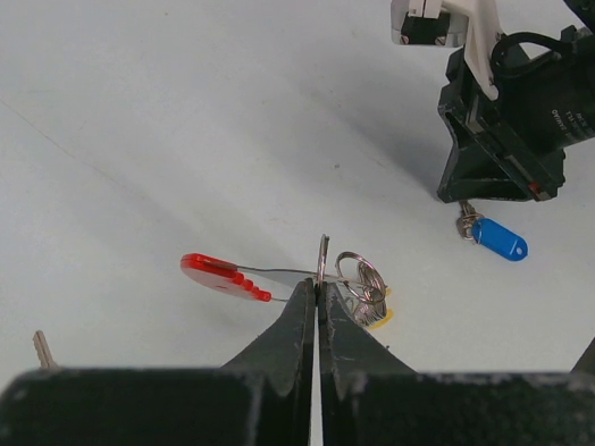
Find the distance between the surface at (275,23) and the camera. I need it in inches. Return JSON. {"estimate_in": 16.6}
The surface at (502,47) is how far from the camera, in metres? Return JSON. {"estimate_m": 0.240}
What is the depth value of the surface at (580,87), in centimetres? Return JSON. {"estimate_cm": 22.2}
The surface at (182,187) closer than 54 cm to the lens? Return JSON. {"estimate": true}
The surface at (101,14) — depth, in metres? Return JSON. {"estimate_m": 0.427}
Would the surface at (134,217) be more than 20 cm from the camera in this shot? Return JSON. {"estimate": true}
